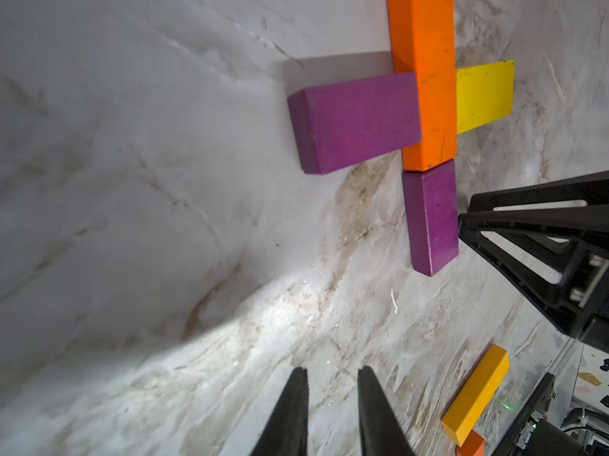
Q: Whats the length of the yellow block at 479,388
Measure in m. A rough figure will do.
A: 0.09 m
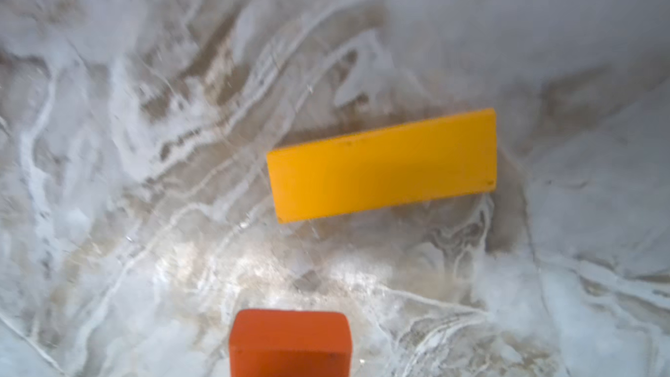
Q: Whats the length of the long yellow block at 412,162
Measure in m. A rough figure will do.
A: 0.09 m
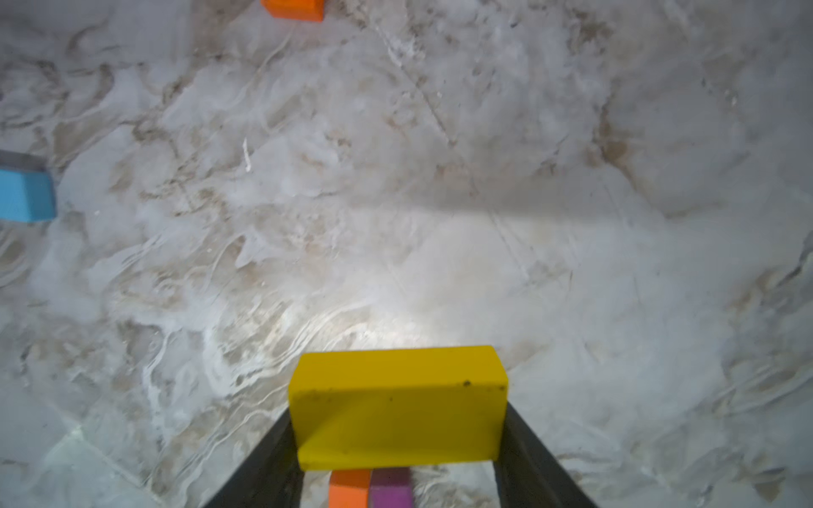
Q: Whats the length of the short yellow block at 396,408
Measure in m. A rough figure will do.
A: 0.06 m
